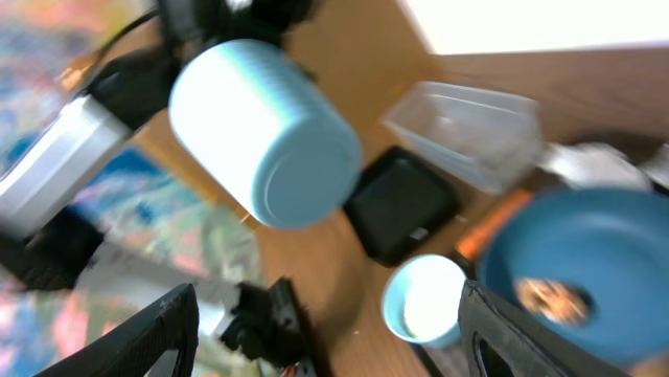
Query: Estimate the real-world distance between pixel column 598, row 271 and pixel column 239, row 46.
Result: 0.425 m
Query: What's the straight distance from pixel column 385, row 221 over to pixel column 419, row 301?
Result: 0.212 m
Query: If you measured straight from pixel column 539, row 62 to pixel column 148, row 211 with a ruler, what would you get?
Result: 1.061 m
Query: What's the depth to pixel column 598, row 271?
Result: 0.369 m
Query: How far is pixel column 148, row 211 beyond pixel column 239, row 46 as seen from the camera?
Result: 0.810 m
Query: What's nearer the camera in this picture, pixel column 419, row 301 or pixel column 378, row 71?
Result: Pixel column 419, row 301
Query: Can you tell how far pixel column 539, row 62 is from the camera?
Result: 0.696 m
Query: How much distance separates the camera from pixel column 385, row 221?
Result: 0.671 m
